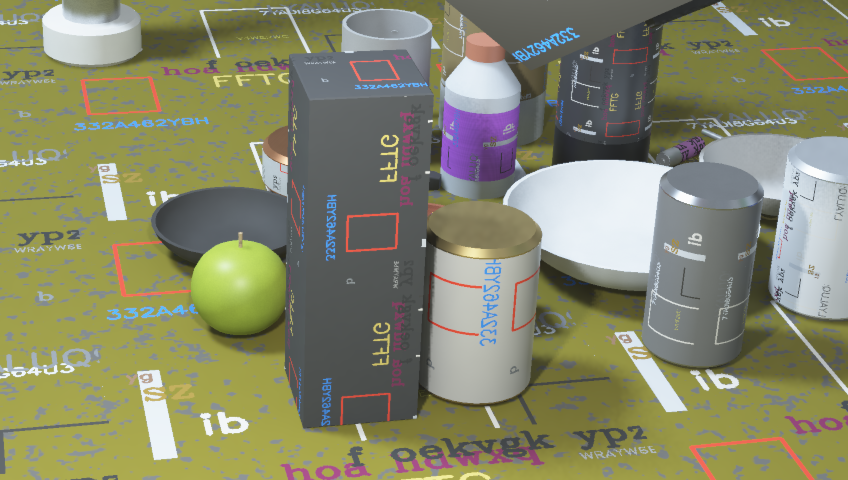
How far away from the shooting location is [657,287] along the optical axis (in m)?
1.163

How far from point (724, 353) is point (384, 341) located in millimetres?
238

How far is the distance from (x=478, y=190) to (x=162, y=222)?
0.250m

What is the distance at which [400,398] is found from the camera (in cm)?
109.5

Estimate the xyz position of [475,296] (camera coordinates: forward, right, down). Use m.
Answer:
(1.081, 0.031, 0.034)

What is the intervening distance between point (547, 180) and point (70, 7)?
49.6cm

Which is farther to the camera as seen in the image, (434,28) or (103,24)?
(434,28)

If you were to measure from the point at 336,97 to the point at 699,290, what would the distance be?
28.9cm

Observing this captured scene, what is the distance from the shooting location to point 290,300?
43.56 inches

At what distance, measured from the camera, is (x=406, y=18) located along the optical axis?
144.6 centimetres

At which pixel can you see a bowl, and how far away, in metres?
[221, 220], 1.320 metres

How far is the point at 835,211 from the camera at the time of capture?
119.9 cm

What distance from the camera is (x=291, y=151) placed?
3.498 ft

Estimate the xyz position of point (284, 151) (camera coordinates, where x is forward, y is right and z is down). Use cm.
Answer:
(136.7, -10.6, -6.7)

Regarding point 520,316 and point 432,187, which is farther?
point 432,187

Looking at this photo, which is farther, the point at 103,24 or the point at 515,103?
the point at 103,24

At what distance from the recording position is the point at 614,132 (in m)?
1.391

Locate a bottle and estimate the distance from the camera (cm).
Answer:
(480,123), 136.1 cm

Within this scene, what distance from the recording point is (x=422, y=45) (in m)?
1.403
